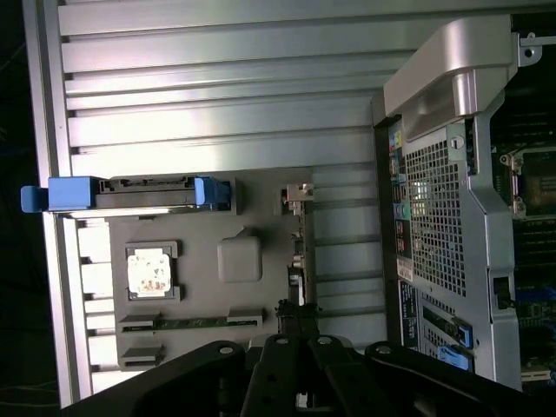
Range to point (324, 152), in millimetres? 371 mm.
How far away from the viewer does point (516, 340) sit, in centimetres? 20.7 cm.
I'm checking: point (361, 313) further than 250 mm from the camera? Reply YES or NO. YES.
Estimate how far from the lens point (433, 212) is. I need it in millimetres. 274 mm.
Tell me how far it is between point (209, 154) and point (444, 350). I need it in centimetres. 28.4 cm.
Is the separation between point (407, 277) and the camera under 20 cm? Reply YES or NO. NO.
